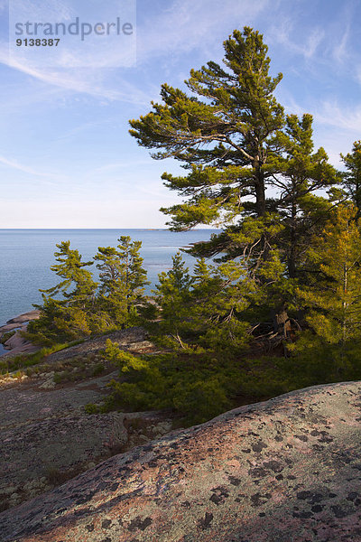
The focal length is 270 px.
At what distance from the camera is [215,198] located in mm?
12867

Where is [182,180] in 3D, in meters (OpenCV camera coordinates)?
(0.10, -4.05, 11.95)

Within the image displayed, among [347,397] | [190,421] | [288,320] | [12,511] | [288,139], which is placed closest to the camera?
[12,511]

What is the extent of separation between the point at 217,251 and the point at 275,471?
40.0 feet

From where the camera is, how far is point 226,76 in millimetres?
13594

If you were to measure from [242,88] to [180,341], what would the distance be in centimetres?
1177

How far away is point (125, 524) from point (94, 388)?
9861mm

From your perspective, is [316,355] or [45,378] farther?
[45,378]

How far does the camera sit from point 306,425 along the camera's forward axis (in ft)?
9.77

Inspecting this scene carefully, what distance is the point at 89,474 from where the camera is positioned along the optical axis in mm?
2832

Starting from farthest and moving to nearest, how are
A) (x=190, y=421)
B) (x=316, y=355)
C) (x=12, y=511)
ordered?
1. (x=316, y=355)
2. (x=190, y=421)
3. (x=12, y=511)

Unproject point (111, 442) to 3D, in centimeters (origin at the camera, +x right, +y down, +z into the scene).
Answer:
(-150, 371, 580)

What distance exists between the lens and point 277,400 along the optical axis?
385 cm

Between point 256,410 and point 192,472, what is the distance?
1362 mm

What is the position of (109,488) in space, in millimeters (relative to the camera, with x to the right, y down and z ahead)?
(-619, 1896, 2336)

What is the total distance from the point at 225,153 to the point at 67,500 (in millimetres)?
14245

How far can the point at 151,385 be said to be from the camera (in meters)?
8.54

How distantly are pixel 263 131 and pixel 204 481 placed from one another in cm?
1409

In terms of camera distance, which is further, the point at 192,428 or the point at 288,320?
the point at 288,320

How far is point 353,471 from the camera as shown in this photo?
2227mm

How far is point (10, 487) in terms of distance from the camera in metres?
4.40

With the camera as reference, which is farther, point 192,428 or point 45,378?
point 45,378

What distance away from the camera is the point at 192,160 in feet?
46.1
